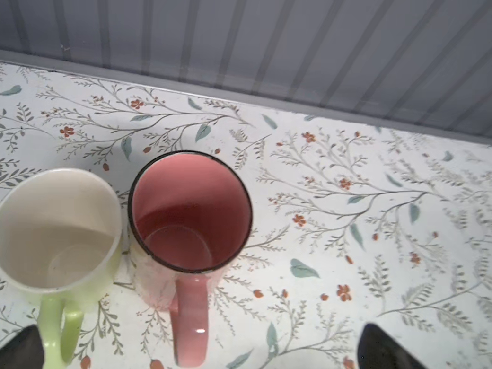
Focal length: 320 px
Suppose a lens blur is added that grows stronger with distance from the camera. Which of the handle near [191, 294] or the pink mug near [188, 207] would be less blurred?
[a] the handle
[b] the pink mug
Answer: a
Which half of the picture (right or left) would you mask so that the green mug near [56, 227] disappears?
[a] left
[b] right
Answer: a
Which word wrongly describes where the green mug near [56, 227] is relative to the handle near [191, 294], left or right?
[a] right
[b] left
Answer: a
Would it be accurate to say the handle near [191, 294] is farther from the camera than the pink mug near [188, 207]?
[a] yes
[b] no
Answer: b
